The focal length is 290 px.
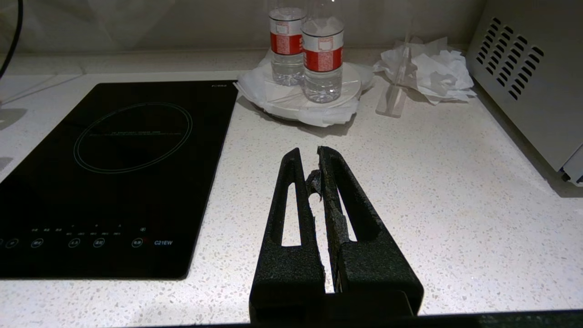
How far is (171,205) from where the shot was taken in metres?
0.378

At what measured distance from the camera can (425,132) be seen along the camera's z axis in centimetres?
47.4

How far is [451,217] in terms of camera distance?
1.170 ft

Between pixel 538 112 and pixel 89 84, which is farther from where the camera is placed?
pixel 89 84

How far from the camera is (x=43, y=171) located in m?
0.427

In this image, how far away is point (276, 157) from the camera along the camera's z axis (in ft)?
1.450

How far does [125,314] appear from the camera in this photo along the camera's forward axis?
0.934 feet

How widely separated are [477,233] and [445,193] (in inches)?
2.45

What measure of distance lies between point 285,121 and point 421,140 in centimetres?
22.3

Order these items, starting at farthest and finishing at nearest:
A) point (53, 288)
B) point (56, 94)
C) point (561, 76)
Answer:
point (56, 94) → point (561, 76) → point (53, 288)

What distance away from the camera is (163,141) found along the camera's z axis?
47.0 centimetres

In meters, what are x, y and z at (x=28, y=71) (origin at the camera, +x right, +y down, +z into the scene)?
(-0.602, -0.211, 0.655)

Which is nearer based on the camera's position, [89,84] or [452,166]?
[452,166]

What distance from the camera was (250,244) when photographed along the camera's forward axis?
0.337m

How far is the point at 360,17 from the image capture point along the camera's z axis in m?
0.584

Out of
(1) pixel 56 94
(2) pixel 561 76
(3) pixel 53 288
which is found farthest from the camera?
(1) pixel 56 94

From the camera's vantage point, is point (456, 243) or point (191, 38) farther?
point (191, 38)

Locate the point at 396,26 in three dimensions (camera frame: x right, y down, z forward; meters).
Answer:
(0.210, -0.282, 0.591)

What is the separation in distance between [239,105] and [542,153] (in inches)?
18.93

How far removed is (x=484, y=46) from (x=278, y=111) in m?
0.388

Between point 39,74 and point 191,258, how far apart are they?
2.120ft

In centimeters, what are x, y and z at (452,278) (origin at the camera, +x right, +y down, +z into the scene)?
(16.6, 11.9, 30.3)

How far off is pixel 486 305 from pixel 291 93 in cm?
40.2
